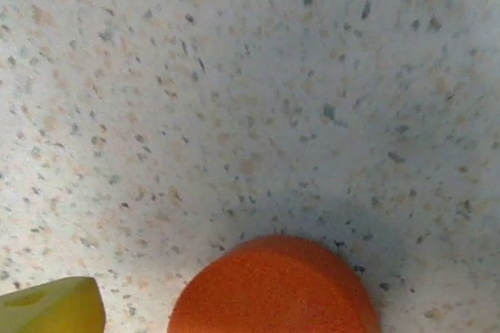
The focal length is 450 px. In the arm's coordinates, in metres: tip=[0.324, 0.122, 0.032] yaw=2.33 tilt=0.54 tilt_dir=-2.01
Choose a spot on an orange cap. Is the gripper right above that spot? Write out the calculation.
Orange cap: at (274, 324)
Where the gripper would land: (329, 289)
Error right in the picture ≈ -0.013 m
Error up in the picture ≈ -0.008 m
Picture right, in the arm's axes = (cos(yaw), sin(yaw)) = (cos(2.33), sin(2.33)) = (-0.688, 0.725)
Picture up, in the arm's axes = (-sin(yaw), cos(yaw)) = (-0.725, -0.688)
Move = error right × picture right + error up × picture up = -0.013 × (-0.688, 0.725) + (-0.008) × (-0.725, -0.688) = (0.015, -0.004) m
Target = tip + move = (0.324, 0.122) + (0.015, -0.004) = (0.339, 0.118) m
Distance to move = √(0.015² + (-0.004)²) = 0.016 m
Lined up (within 0.02 m)? 0.016 < 0.02, so yes
